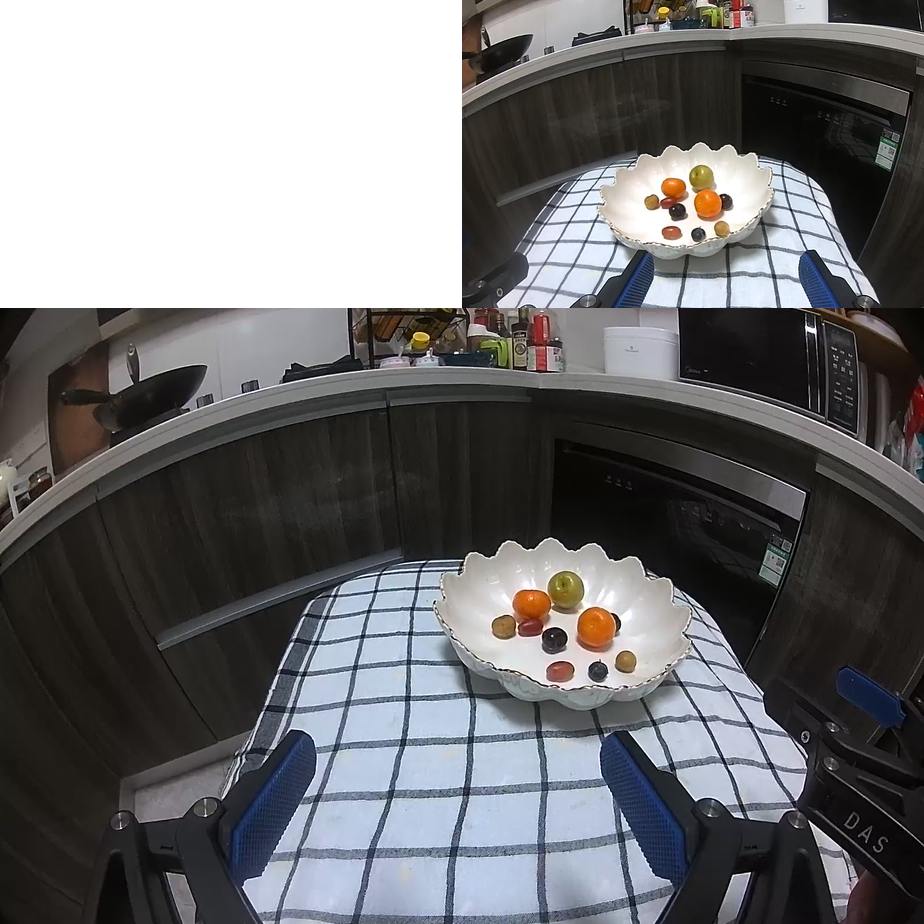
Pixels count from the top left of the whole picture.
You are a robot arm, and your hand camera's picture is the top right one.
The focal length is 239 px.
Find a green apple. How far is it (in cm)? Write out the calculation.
Pixel: (701, 177)
Endpoints: (688, 180), (713, 174)
Span in the image = √((713 − 688)² + (180 − 174)²) = 26 px
True span ≈ 4.6 cm
Distance = focal length × true span ÷ span in the image = 239 × 4.6 ÷ 26 = 42.3 cm
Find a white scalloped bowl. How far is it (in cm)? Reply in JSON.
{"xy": [630, 188], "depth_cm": 42.5}
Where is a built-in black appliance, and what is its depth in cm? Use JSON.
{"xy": [823, 137], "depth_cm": 57.4}
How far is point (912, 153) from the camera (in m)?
0.359
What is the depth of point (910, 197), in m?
0.388
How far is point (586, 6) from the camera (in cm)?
77.3
